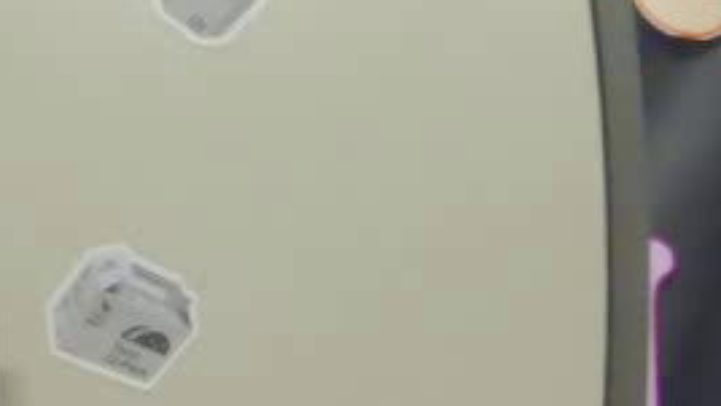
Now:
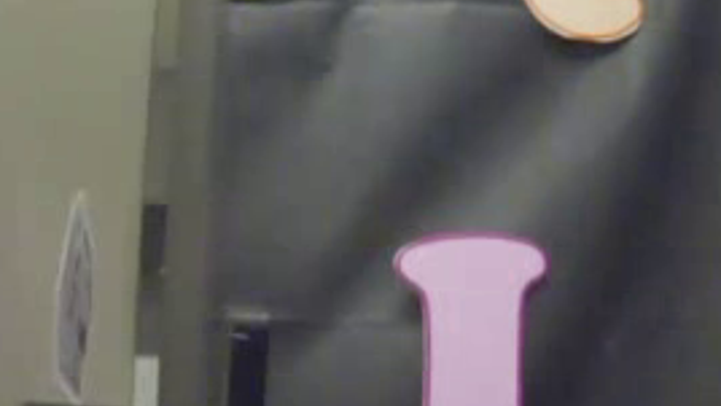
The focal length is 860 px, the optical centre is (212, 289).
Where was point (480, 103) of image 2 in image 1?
hidden
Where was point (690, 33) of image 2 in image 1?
out of view
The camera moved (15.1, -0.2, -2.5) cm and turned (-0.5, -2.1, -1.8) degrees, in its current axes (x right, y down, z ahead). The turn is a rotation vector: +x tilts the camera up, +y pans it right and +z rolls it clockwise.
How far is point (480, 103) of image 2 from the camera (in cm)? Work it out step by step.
Same point in image 1: hidden, so can't triangulate
Depth by eye ~ 73.3 cm
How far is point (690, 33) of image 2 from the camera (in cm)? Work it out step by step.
Same point in image 1: out of view, so can't triangulate
Depth by eye ~ 70.0 cm
